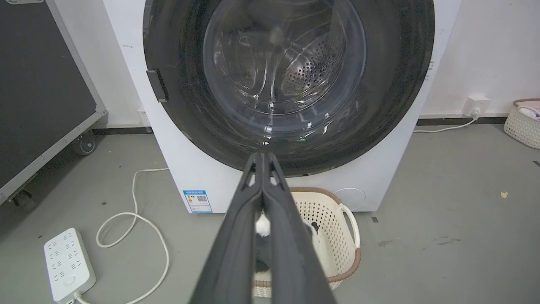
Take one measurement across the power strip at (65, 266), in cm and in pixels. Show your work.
Actual span ≈ 11.5 cm
Endpoints: (47, 273), (88, 258)
Span in the image = √((88 − 47)² + (273 − 258)²) = 44 px
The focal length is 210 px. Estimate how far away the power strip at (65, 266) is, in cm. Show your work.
Distance = focal length × actual span / span in the image = 210 × 11.5 / 44 = 54.9 cm
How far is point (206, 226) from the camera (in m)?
0.66
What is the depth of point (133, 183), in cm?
85.1
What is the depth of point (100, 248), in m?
0.63
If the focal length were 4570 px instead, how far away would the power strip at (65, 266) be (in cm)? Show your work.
Distance = focal length × actual span / span in the image = 4570 × 11.5 / 44 = 1194.4 cm
